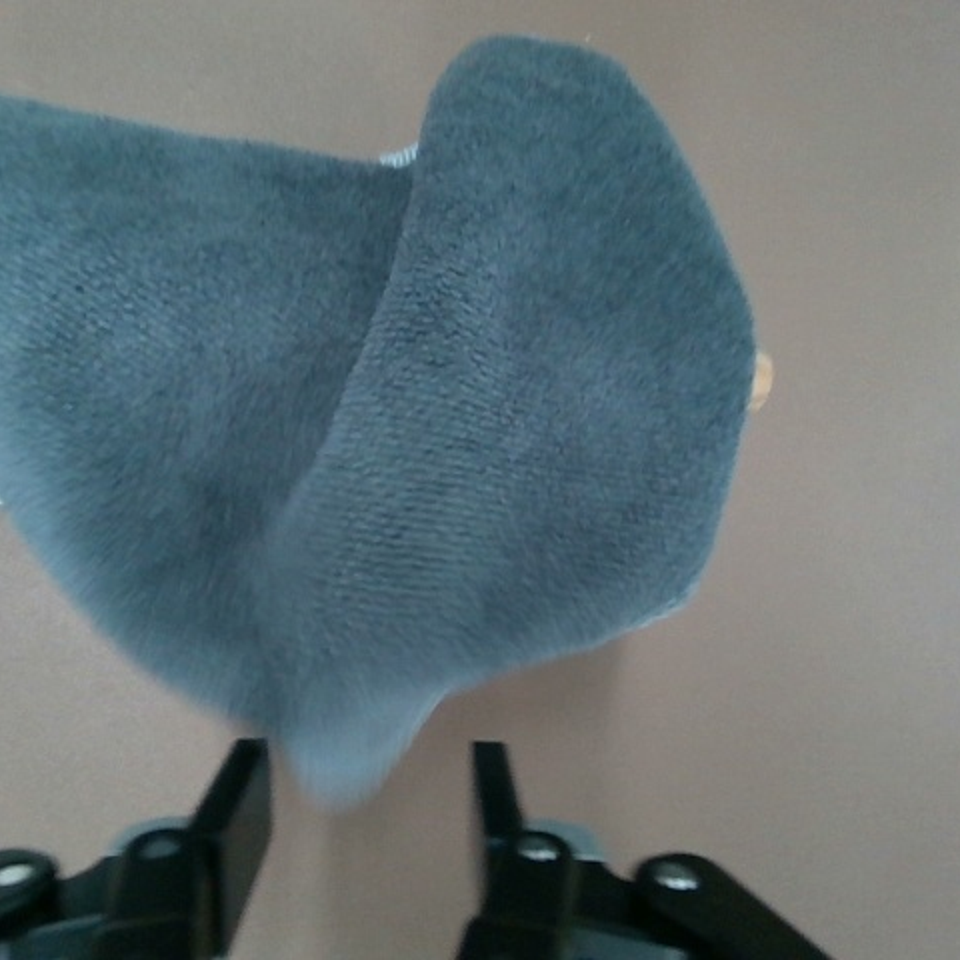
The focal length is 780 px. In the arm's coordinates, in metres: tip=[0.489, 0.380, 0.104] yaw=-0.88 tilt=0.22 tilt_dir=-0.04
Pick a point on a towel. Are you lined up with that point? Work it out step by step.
Towel: pixel (361, 439)
Where the gripper would land: (369, 781)
Gap right in the picture ≈ -0.002 m
Gap up in the picture ≈ 0.071 m
Picture right, in the arm's axes = (cos(yaw), sin(yaw)) = (cos(-0.88), sin(-0.88)) = (0.637, -0.771)
Picture up, in the arm's axes = (-sin(yaw), cos(yaw)) = (0.771, 0.637)
Move = gap right · picture right + gap up · picture up = -0.002 · (0.637, -0.771) + 0.071 · (0.771, 0.637) = (0.053, 0.047) m
Goal = tip + move = (0.489, 0.380) + (0.053, 0.047) = (0.542, 0.427) m
Distance to move = √(0.053² + 0.047²) = 0.071 m
Lined up (within 0.02 m)? 0.071 ≥ 0.02, so no
